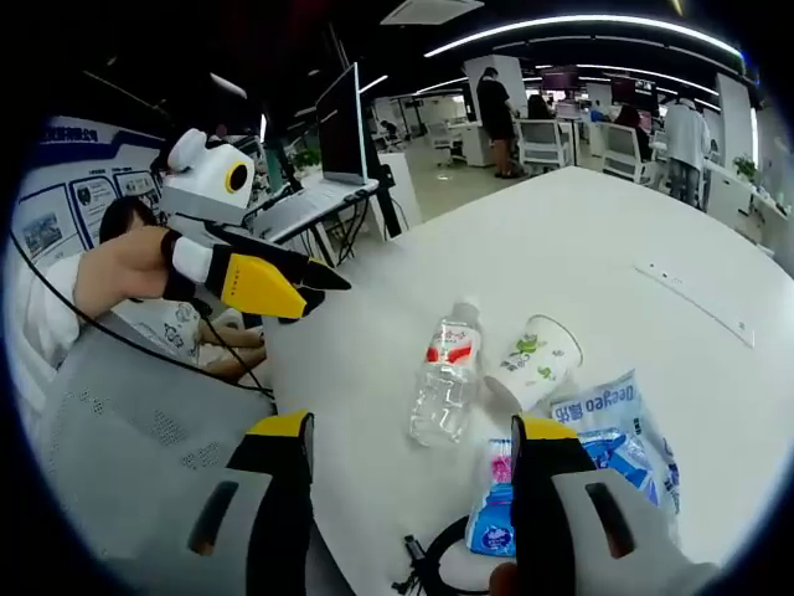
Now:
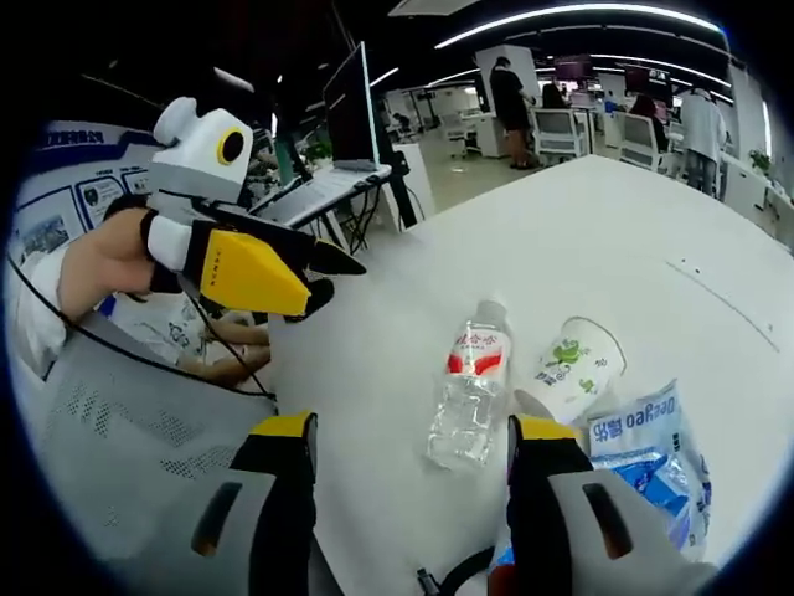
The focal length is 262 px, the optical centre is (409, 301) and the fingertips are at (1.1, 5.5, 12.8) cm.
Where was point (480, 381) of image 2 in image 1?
[455, 370]
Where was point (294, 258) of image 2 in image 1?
[292, 274]
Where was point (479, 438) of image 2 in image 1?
[453, 417]
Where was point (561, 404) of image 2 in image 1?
[522, 387]
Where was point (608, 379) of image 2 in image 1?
[566, 368]
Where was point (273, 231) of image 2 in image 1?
[276, 252]
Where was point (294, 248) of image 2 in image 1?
[292, 266]
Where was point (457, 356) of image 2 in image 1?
[434, 349]
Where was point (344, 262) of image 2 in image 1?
[334, 279]
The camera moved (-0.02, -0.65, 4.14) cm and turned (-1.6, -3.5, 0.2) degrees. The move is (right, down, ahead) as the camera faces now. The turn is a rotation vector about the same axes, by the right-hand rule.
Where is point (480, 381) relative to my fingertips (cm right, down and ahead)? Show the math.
Same point in image 1: (455, 370)
Lens distortion: too large to triangulate
Depth ≈ 18.5 cm
Right of the camera ≈ 5.3 cm
Down from the camera ≈ 6.0 cm
From the fingertips = (right, down, depth) − fingertips = (5.3, 6.0, 18.5) − (1.1, 5.5, 12.8) = (4.2, 0.5, 5.7) cm
Is that point where the fingertips would close? no
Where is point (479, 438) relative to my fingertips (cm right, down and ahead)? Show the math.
Same point in image 1: (453, 417)
Lens distortion: too large to triangulate
Depth ≈ 18.7 cm
Right of the camera ≈ 5.7 cm
Down from the camera ≈ 11.2 cm
From the fingertips = (right, down, depth) − fingertips = (5.7, 11.2, 18.7) − (1.1, 5.5, 12.8) = (4.6, 5.7, 5.9) cm
Is that point where the fingertips would close? no
